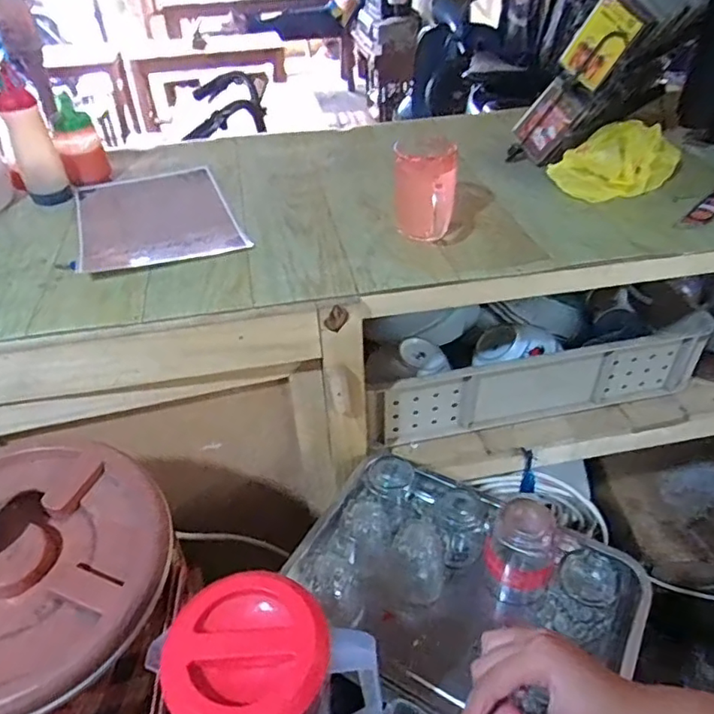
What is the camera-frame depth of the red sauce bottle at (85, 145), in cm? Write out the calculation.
Edges: (59, 94), (97, 184)
Physical size across the line of sight ≈ 15.4 cm
Size in pixels = √((97 - 59)² + (184 - 94)²) = 98 px
Focal length ≈ 590 px
Depth = focal length · physical size / size in pixels = 590 · 15.4 / 98 = 92.7 cm
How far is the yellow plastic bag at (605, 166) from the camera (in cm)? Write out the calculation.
Edges: (562, 192), (660, 126)
Physical size across the line of sight ≈ 17.6 cm
Size in pixels = √((660 - 562)² + (192 - 126)²) = 118 px
Depth = focal length · physical size / size in pixels = 590 · 17.6 / 118 = 88.0 cm
